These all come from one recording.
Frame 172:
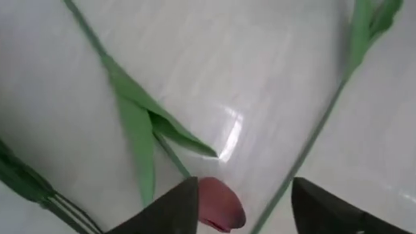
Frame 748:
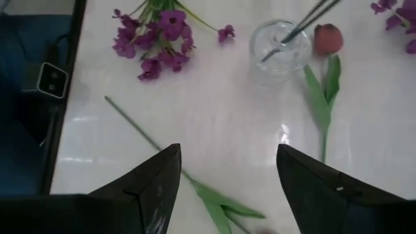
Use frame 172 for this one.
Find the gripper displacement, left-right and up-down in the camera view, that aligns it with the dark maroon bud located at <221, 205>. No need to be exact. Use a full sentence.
The lateral and vertical move bringing the gripper in line with the dark maroon bud located at <221, 205> is 0.01 metres left and 0.05 metres down.
